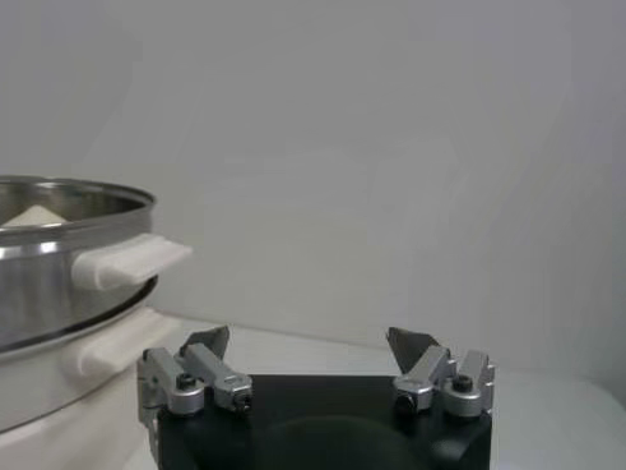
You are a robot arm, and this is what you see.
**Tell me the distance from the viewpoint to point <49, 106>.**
I'd say 61.6 centimetres.

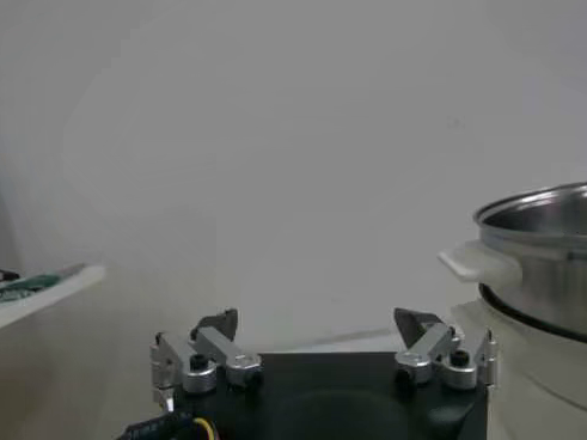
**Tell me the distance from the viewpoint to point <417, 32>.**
I'd say 59.7 centimetres.

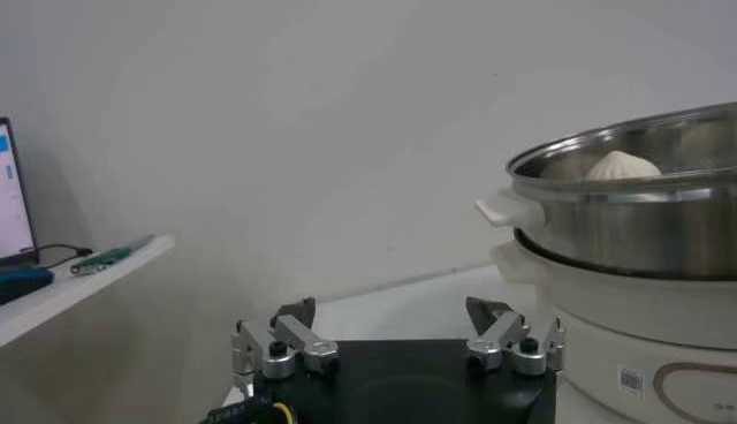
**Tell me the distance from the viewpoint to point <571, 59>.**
I'd say 60.8 centimetres.

